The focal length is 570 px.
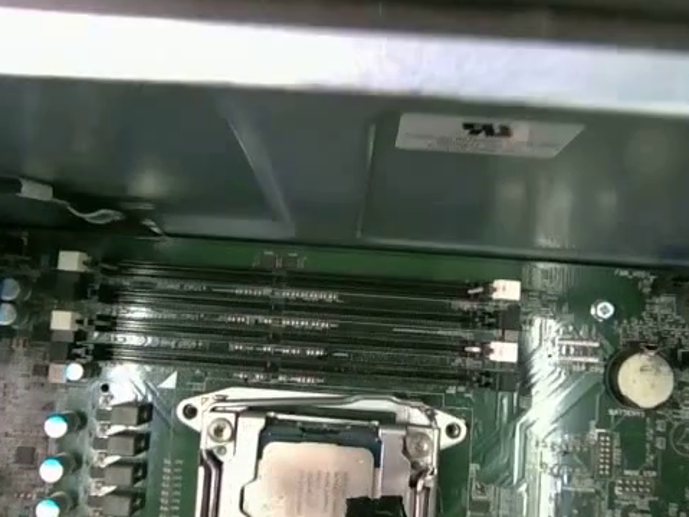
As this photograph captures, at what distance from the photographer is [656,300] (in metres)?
0.21

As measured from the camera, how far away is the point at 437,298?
0.676 ft

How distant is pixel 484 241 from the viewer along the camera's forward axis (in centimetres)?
19.3

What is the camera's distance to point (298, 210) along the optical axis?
171 millimetres

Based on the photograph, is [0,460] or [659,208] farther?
[0,460]

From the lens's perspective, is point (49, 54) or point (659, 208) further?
point (659, 208)

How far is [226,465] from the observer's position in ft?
0.64

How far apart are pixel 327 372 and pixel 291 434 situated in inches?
0.99

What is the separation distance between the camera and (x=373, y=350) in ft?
0.67

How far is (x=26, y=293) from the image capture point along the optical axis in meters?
0.21

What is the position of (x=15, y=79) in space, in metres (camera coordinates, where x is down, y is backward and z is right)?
(-0.020, -0.063, -0.036)

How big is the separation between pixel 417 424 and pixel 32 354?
0.14 metres

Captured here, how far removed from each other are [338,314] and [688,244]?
11.4cm

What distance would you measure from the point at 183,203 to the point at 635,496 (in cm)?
18.6

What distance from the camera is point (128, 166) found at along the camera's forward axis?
0.14 m

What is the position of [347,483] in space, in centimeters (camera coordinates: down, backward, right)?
(7.7, -19.1, 0.1)

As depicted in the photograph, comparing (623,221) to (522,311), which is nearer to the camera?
(623,221)

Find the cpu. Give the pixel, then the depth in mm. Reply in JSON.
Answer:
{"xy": [299, 496], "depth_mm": 190}
